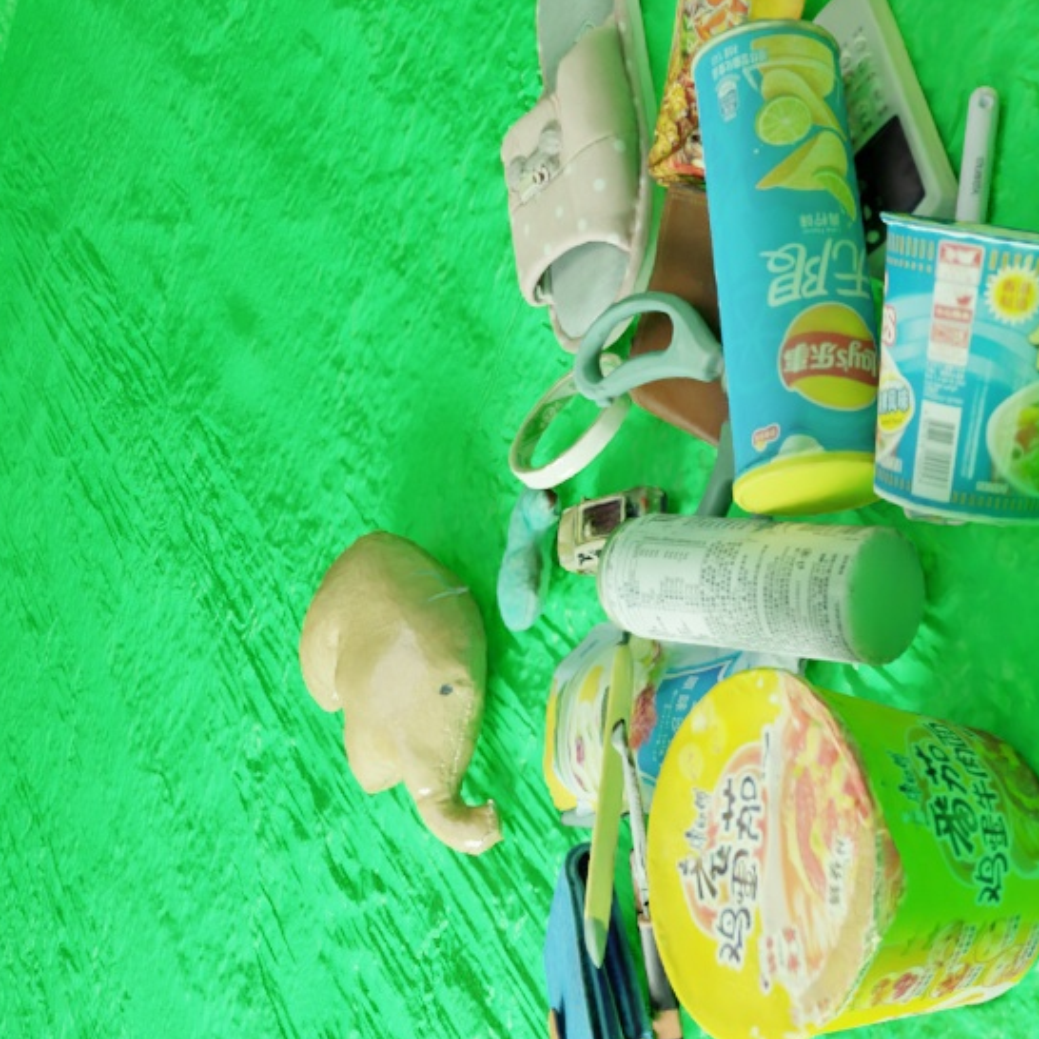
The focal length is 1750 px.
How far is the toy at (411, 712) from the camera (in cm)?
104.3
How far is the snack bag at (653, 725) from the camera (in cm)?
84.3
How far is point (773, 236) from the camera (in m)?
0.728
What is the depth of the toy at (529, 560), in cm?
98.1
